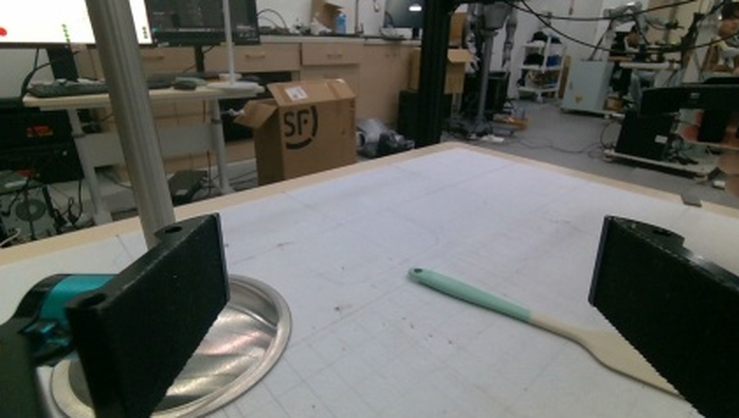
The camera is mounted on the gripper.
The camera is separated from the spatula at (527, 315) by 29.4cm.
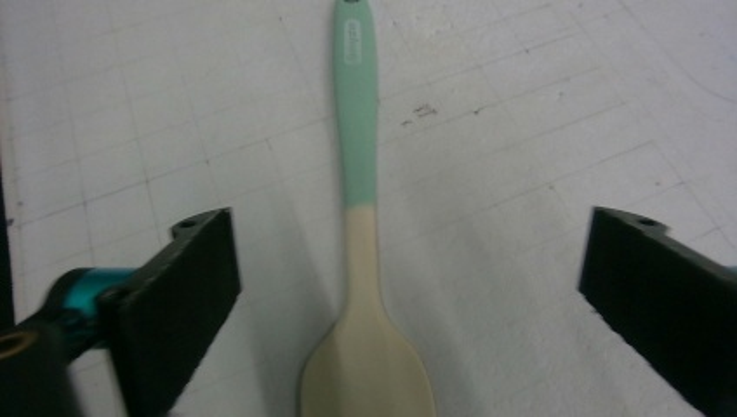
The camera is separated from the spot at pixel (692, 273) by 6.3cm.
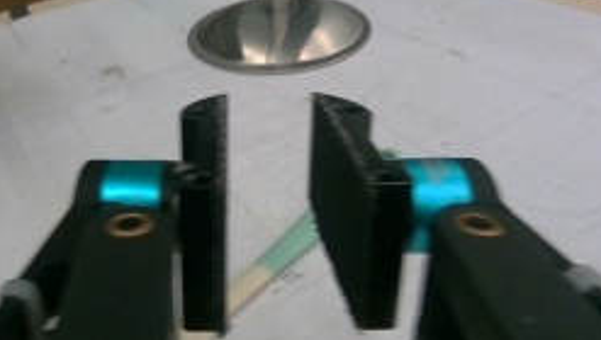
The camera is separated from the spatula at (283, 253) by 24.2cm.
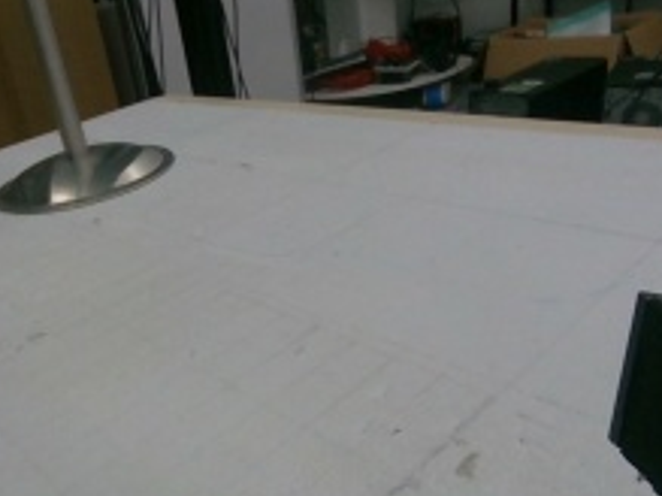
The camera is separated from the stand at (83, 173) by 48.9cm.
